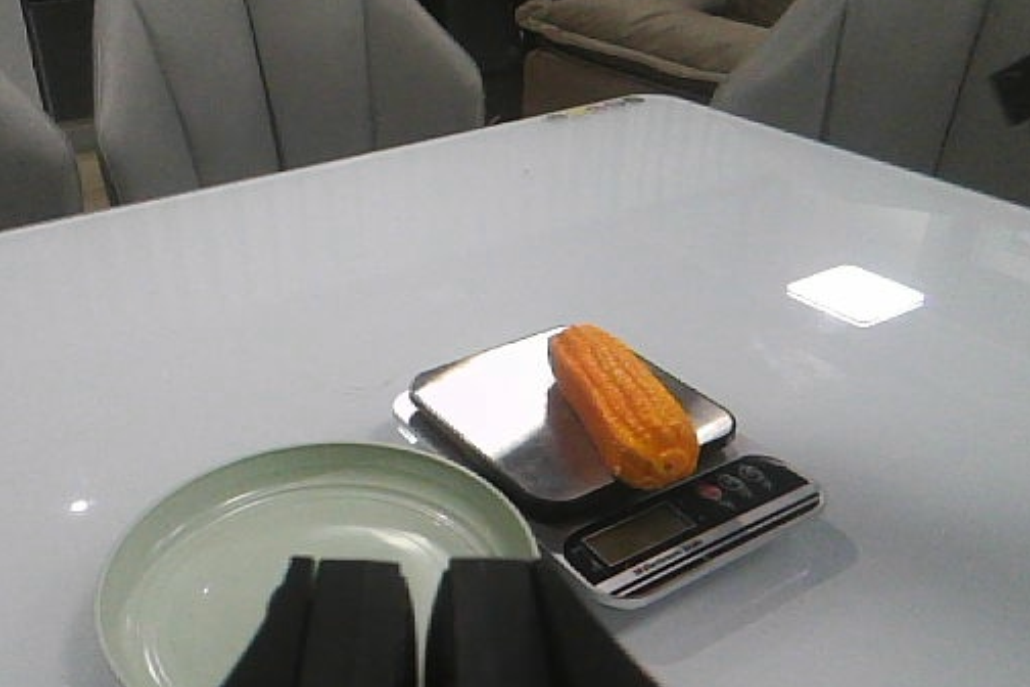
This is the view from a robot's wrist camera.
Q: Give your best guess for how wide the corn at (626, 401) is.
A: 1.7 inches or so.
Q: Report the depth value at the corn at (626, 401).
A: The corn at (626, 401) sits about 18.8 inches away.
